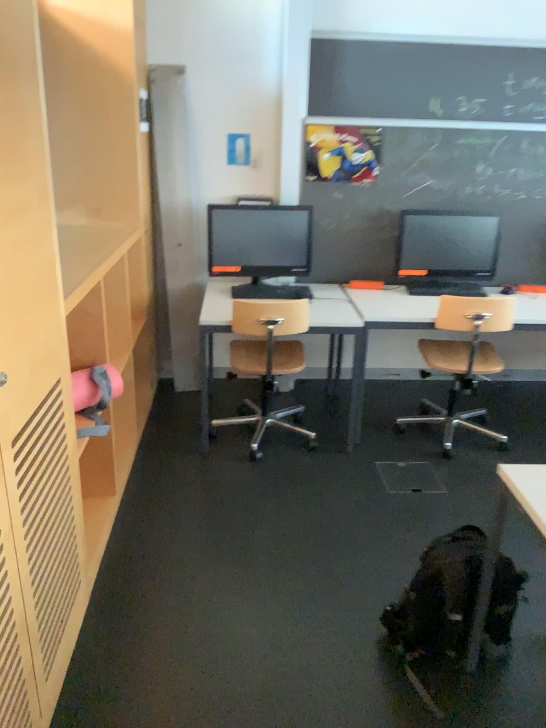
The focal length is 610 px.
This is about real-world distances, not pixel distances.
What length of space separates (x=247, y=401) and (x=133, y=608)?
1616 mm

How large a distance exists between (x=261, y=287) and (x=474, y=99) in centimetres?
174

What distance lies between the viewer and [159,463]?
3068 mm

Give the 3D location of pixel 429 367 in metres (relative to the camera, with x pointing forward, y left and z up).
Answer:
(3.31, -0.86, -0.06)

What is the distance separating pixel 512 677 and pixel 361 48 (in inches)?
124

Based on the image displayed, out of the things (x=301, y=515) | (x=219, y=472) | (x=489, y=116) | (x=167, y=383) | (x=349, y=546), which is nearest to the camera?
(x=349, y=546)

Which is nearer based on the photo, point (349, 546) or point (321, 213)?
point (349, 546)

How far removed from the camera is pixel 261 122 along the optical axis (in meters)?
3.62

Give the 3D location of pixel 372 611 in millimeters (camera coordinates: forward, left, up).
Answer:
(2135, -354, -897)

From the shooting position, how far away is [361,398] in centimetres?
382

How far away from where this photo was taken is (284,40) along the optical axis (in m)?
3.28

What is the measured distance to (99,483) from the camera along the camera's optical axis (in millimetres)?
2451

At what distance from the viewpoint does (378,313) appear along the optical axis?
125 inches

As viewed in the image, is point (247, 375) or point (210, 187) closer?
point (247, 375)

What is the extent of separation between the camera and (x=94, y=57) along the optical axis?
3002 millimetres

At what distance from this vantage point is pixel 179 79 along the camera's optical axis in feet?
11.6

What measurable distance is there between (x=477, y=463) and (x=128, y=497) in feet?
5.81

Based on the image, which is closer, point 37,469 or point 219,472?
point 37,469

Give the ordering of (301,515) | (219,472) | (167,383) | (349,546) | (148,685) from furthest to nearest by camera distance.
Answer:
(167,383), (219,472), (301,515), (349,546), (148,685)

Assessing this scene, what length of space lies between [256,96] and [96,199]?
44.8 inches

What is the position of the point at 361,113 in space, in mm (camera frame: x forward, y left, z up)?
(3496, -514, 1394)

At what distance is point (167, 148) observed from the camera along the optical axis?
364 cm

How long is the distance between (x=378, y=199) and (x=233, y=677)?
267 centimetres
